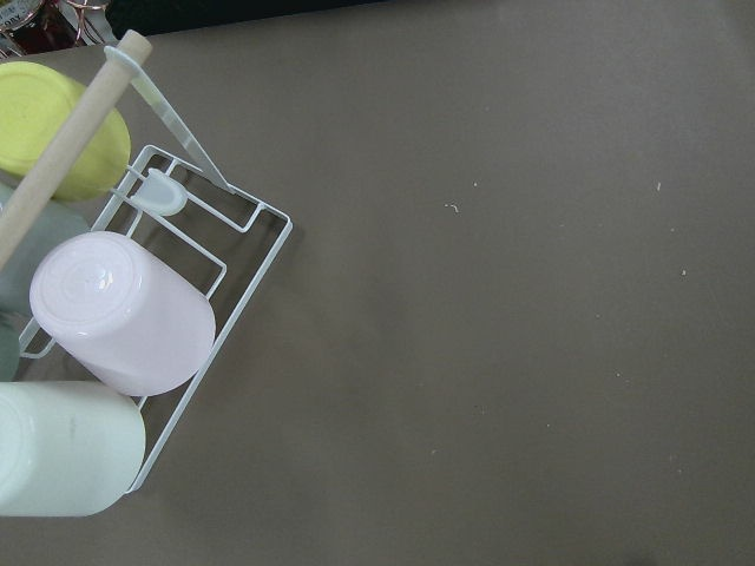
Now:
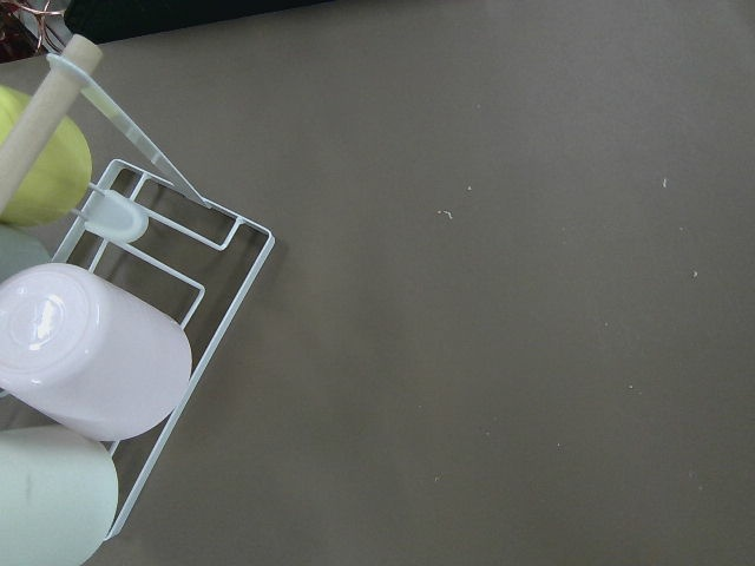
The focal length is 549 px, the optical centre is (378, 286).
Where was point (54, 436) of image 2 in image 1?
[92, 389]
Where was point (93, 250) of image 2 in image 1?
[126, 226]
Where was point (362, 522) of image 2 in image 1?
[363, 488]
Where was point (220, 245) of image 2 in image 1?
[242, 228]
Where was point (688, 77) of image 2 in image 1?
[686, 88]
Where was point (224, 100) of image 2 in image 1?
[250, 94]
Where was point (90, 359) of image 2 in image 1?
[132, 316]
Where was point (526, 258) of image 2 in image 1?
[526, 252]
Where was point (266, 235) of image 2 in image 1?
[284, 220]
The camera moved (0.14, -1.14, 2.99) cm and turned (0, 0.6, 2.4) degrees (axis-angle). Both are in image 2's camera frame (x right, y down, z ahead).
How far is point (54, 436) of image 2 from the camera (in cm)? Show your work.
Match in image 1: (92, 389)
Lens distortion: small
Without the rotation = (92, 389) rotated by (0, -0.6, -2.4) degrees = (89, 402)
Disparity in x = 89 - 54 = 35 px
Pixels from centre = 89 - 378 = -289 px
Depth = (focal length * move right - pixels from centre * move ahead) / disparity = (549 * 0.14 - (-289) * 2.99) / 35 = (76.86 - (-864.11)) / 35 = 940.97 / 35 = 26.9 cm
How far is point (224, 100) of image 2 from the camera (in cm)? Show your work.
Match in image 1: (250, 94)
Lens distortion: small
Without the rotation = (250, 94) rotated by (0, -0.6, -2.4) degrees = (236, 99)
Disparity in x = 236 - 224 = 12 px
Pixels from centre = 236 - 378 = -142 px
Depth = (focal length * move right - pixels from centre * move ahead) / disparity = (549 * 0.14 - (-142) * 2.99) / 12 = (76.86 - (-424.58)) / 12 = 501.44 / 12 = 41.8 cm
